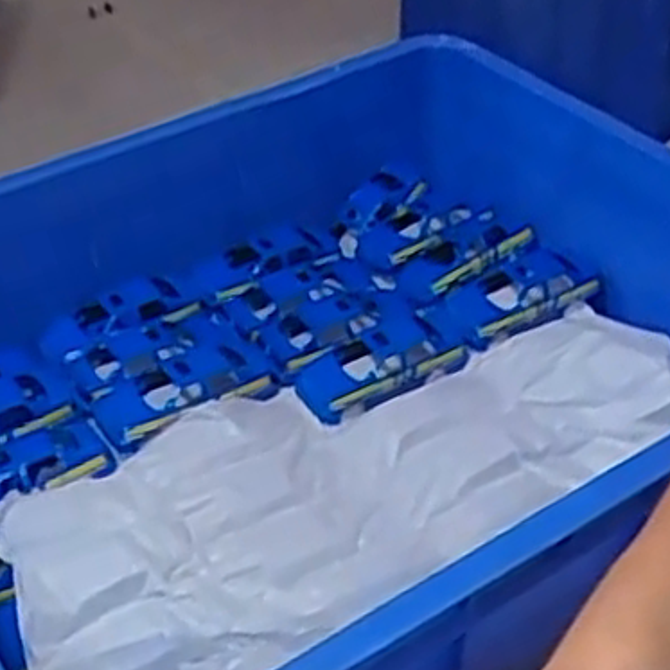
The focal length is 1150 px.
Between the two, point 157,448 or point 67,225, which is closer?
point 157,448

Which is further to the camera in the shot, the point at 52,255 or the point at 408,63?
the point at 408,63

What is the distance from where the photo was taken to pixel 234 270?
94.9 cm

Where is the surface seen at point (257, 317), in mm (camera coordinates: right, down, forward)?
(-61, -14, 904)

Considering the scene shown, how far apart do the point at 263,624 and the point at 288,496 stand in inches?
3.97

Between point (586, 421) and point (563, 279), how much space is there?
0.140 metres

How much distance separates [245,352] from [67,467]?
16.8 centimetres

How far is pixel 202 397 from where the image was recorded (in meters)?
0.817

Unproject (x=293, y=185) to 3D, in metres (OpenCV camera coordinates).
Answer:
(-0.035, -0.125, 0.961)

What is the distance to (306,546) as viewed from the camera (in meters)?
0.726

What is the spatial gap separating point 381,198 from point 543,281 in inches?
7.01

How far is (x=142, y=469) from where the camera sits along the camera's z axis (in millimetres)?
771

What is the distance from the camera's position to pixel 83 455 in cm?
79.3

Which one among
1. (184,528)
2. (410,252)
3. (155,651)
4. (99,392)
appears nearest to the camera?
(155,651)

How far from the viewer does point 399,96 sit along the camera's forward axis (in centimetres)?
99.2

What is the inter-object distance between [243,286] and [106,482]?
0.233m

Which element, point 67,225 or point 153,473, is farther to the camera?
point 67,225

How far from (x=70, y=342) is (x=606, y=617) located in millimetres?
639

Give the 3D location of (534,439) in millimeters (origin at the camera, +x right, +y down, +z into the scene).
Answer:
(139, 73, 802)

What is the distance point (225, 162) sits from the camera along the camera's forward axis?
36.14 inches

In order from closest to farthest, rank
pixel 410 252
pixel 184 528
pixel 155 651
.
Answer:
pixel 155 651 < pixel 184 528 < pixel 410 252

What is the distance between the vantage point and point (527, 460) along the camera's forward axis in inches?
31.04

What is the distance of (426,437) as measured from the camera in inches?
31.76
